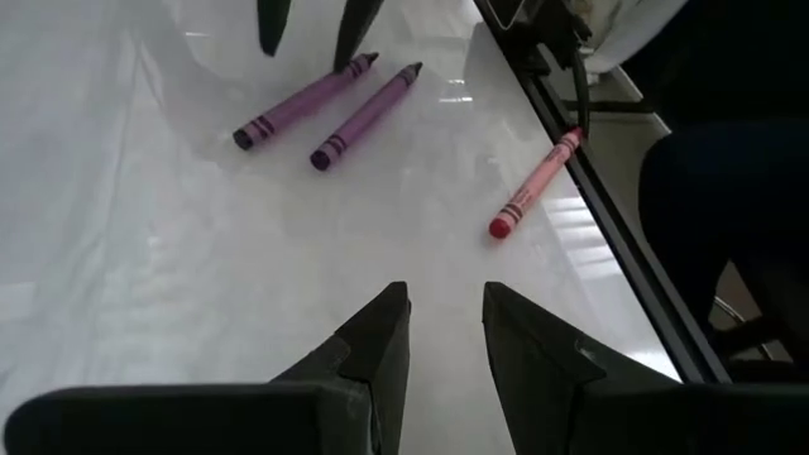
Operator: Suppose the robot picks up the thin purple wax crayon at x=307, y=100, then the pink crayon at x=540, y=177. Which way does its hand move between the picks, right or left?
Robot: right
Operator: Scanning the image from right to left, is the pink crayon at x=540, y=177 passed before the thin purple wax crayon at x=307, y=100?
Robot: yes
